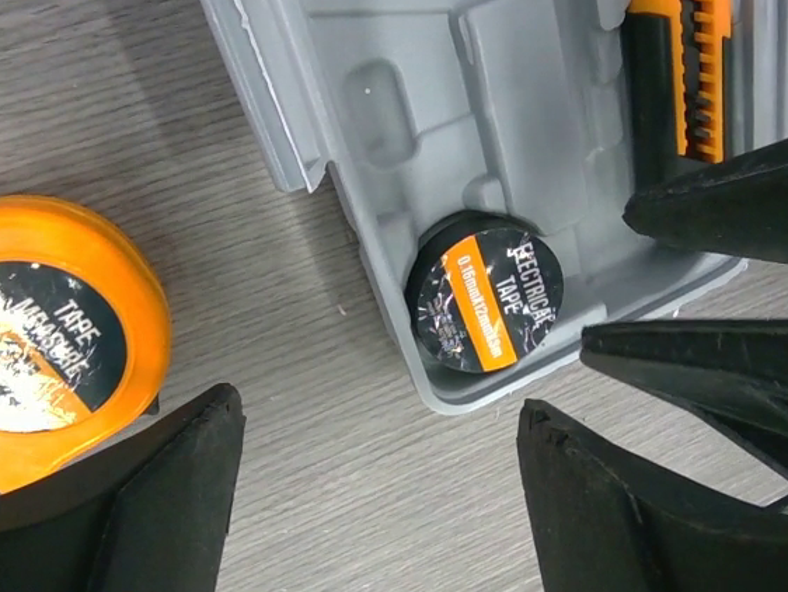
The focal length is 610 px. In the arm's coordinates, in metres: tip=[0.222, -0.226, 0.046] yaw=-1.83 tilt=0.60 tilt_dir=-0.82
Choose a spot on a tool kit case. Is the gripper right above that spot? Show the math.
Tool kit case: at (442, 94)
Where the gripper would land: (338, 354)
Offset right in the image ≈ 0.024 m
Offset up in the image ≈ 0.073 m
Image right, in the arm's axes = (cos(yaw), sin(yaw)) = (cos(-1.83), sin(-1.83)) = (-0.256, -0.967)
Image up, in the arm's axes = (-sin(yaw), cos(yaw)) = (0.967, -0.256)
Move = offset right × image right + offset up × image up = 0.024 × (-0.256, -0.967) + 0.073 × (0.967, -0.256) = (0.064, -0.042) m
Target = tip + move = (0.222, -0.226) + (0.064, -0.042) = (0.286, -0.268) m
Distance to move = √(0.064² + (-0.042)²) = 0.077 m
Lined up (within 0.02 m)? 0.077 ≥ 0.02, so no
